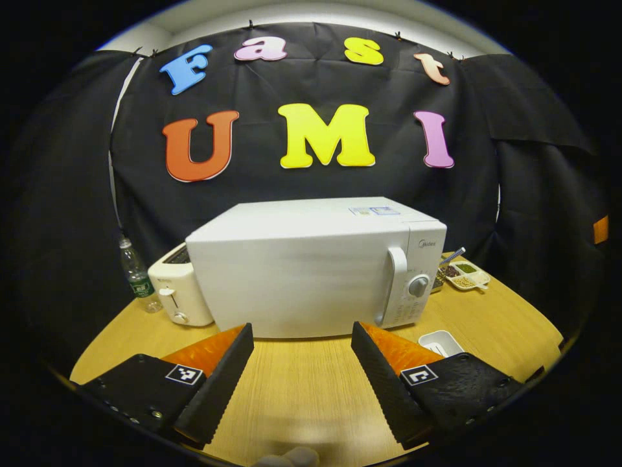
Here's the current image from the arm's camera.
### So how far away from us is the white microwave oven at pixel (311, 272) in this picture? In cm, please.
roughly 30.5 cm

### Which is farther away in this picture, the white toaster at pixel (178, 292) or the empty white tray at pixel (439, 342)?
the white toaster

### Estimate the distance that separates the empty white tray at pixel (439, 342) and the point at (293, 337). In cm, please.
roughly 29.3 cm

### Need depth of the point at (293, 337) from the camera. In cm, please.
roughly 35.9 cm

